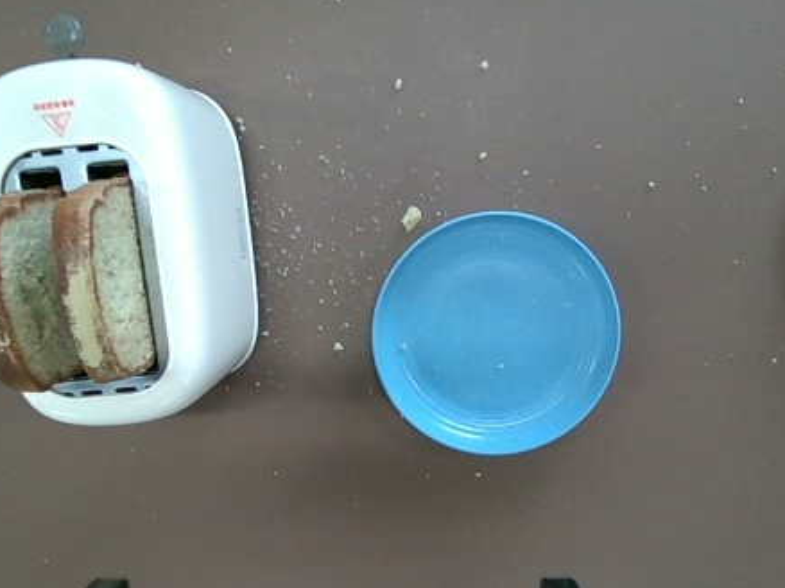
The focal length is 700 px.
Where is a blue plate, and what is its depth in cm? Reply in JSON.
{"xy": [493, 334], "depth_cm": 57.2}
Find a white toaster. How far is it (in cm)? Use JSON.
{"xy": [205, 198], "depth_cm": 44.3}
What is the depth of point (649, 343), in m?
0.576
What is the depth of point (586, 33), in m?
0.534
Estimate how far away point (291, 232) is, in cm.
56.8
